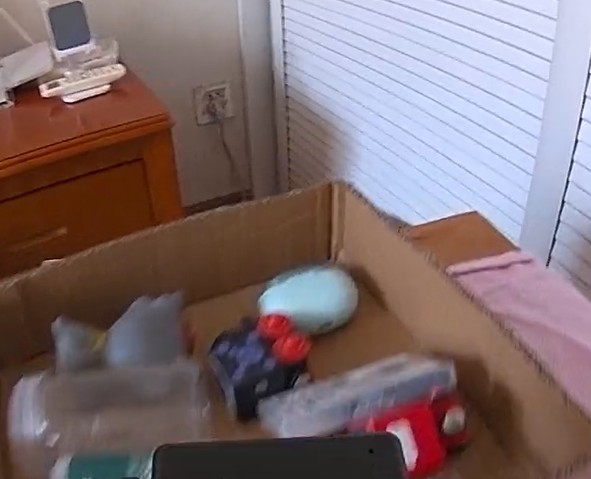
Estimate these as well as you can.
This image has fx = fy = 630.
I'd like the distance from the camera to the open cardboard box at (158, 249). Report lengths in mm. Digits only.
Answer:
370
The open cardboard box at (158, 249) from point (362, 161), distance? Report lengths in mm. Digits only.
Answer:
780
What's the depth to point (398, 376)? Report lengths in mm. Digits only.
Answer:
272
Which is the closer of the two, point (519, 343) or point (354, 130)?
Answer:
point (519, 343)
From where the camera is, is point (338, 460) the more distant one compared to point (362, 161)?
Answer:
Nope.
